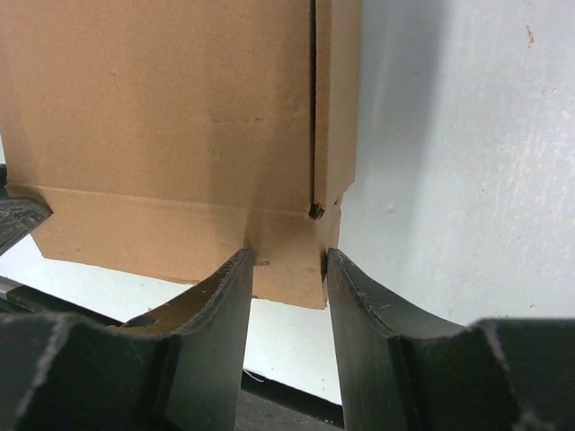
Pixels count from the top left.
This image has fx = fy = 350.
<question>i need the depth for point (41, 156)</question>
<answer>The distance between the lens and point (41, 156) is 17.9 cm.</answer>
<question>Depth reading at point (314, 115)?</question>
<answer>The image puts point (314, 115) at a depth of 12.4 cm.</answer>
<question>Please report the distance between the lens and point (64, 136).</question>
<answer>The camera sees point (64, 136) at a depth of 16.9 cm.</answer>
